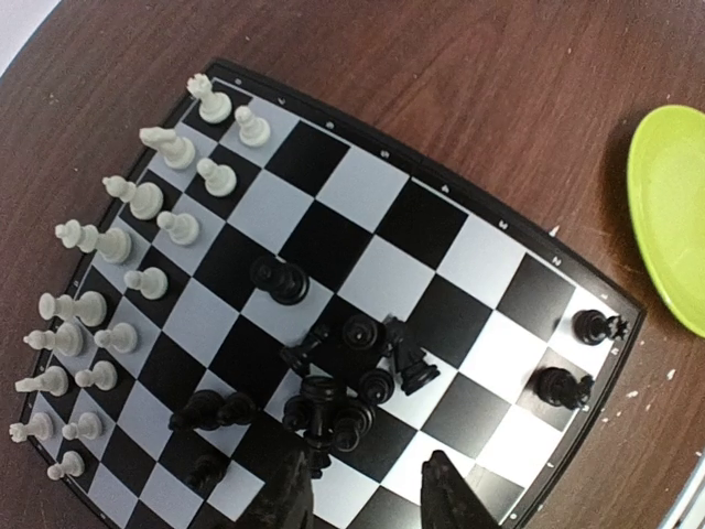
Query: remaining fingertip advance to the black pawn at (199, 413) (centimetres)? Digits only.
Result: 4.1
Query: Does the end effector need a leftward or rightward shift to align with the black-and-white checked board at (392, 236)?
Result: right
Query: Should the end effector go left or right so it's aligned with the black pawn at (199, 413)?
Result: left
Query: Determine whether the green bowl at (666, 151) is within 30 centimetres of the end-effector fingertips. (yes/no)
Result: yes
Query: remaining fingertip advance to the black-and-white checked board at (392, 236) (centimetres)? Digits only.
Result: 9.4
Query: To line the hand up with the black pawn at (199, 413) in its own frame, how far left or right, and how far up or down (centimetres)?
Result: left 7.1 / down 2.6
